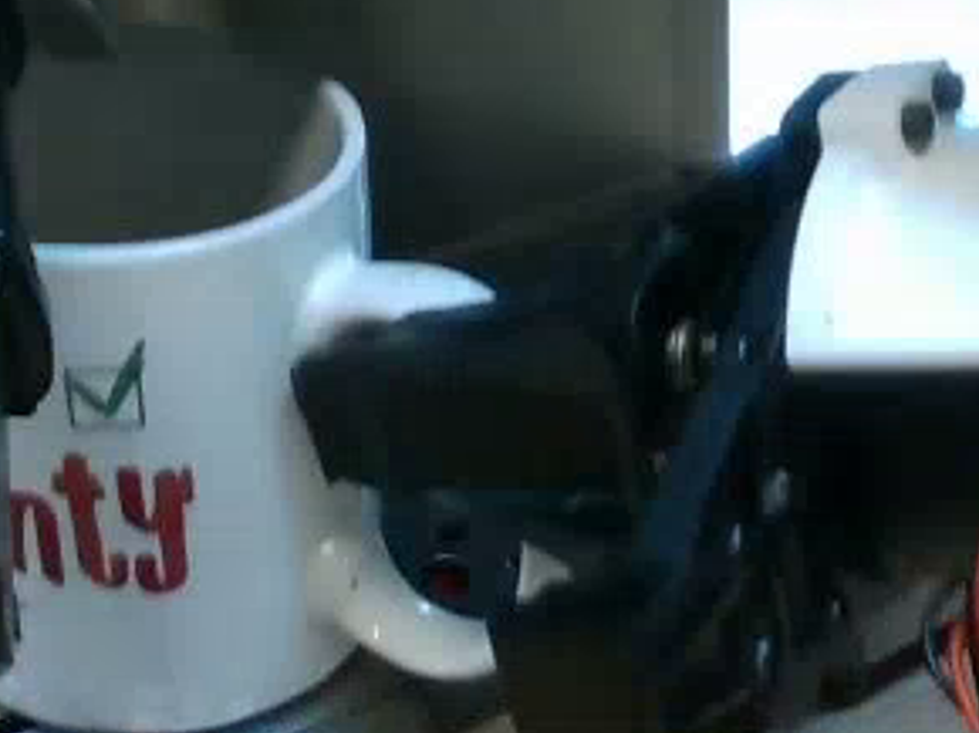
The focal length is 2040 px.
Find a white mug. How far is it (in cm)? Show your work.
Pixel: (200, 579)
Edge pixels: (235, 719), (269, 68)
Apparent size = sqrt((269 - 235)**2 + (719 - 68)**2) = 652 px
True size ~ 10.8 cm
Depth = focal length * true size / apparent size = 2040 * 10.8 / 652 = 33.8 cm
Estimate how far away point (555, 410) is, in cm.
27.4
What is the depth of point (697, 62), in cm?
49.9
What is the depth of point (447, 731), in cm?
36.8
